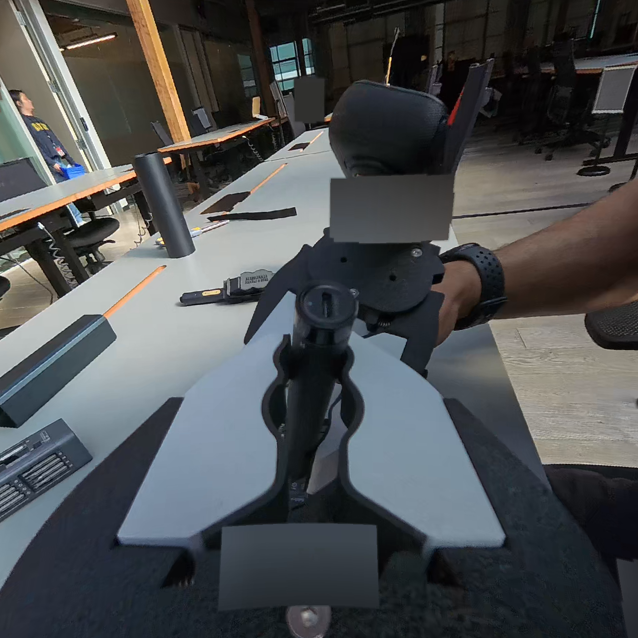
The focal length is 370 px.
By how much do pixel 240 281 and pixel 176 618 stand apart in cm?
53.1

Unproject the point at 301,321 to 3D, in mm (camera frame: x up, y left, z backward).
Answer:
(-1, 5, -104)

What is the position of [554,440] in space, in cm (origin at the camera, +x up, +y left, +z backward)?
(-38.8, -74.3, -112.8)

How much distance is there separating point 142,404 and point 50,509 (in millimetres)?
131

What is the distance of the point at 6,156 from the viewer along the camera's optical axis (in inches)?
163.39

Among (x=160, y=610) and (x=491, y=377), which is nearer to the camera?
(x=160, y=610)

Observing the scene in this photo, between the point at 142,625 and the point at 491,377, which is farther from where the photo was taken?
the point at 491,377

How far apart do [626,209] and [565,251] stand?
0.185ft

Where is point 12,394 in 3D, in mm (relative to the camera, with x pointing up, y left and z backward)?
(-86, 340, -392)

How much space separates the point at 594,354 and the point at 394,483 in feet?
5.745

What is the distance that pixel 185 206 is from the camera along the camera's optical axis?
5068 millimetres

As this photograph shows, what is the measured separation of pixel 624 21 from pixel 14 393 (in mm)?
8022

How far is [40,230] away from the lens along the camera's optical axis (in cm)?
199.3

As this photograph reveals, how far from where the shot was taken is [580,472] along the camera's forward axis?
0.356 metres

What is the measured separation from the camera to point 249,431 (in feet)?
0.265

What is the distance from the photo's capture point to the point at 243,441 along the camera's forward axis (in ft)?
0.256

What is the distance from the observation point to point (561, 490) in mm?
338

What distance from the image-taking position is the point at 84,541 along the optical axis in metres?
0.056

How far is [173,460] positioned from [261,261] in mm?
680

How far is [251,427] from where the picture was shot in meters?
0.082
